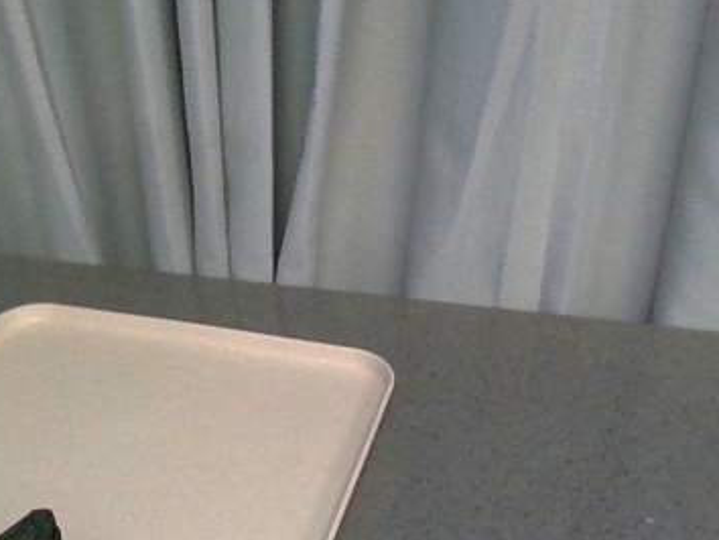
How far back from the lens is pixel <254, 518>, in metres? 0.431 metres
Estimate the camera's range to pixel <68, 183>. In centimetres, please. 68.2 centimetres
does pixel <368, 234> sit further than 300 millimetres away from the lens yes
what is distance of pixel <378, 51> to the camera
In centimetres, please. 59.2 centimetres
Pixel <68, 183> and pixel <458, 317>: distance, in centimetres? 34.3 centimetres
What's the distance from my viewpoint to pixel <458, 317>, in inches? 25.3 inches
